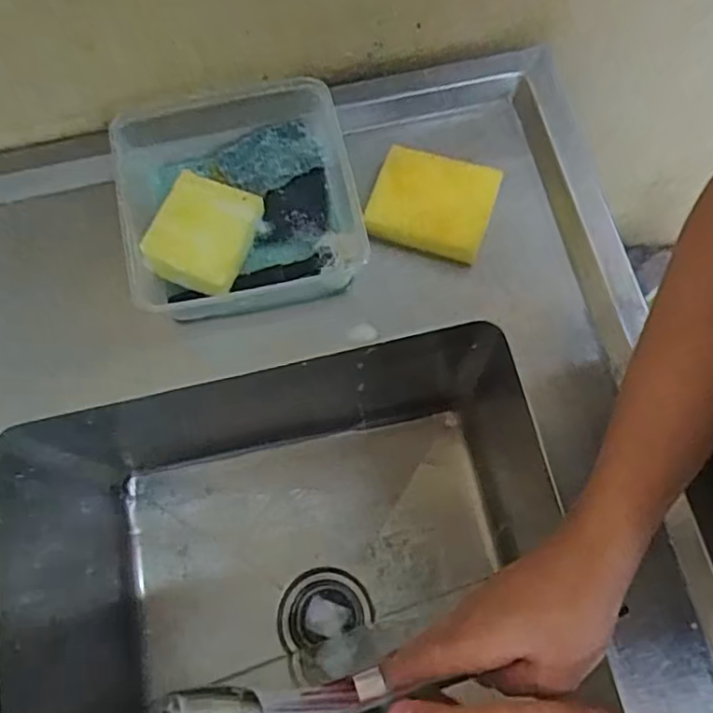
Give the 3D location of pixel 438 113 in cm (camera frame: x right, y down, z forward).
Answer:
(8.0, -23.9, 62.6)

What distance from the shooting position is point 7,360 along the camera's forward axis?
55.2 cm

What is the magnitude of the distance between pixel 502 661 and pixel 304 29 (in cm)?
53.6

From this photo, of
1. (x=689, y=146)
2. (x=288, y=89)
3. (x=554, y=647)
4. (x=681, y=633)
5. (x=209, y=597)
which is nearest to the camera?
(x=554, y=647)

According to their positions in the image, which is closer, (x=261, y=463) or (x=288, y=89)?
(x=288, y=89)

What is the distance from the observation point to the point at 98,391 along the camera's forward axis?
21.55 inches

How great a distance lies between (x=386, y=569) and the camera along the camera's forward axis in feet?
2.58

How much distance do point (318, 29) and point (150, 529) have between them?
0.60 meters

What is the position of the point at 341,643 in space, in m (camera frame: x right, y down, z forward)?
(-0.019, 0.345, 0.766)

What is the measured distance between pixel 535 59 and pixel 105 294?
0.47 m

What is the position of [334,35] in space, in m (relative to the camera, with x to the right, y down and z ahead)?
(-0.021, -0.305, 0.606)

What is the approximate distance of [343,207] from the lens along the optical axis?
0.59 m

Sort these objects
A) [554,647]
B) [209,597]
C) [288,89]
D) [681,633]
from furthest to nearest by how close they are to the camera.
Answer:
[209,597] > [288,89] > [681,633] > [554,647]

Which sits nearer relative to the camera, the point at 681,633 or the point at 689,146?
the point at 681,633

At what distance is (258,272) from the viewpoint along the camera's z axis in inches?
22.35

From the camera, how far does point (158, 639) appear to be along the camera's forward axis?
0.75 meters

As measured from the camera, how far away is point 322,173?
23.32 inches

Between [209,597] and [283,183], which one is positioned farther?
[209,597]

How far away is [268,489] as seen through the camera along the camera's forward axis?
80.4cm

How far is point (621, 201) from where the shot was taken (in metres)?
1.01

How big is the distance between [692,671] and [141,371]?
0.49m

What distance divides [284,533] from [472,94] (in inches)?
21.59

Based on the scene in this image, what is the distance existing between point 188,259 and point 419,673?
0.36 meters
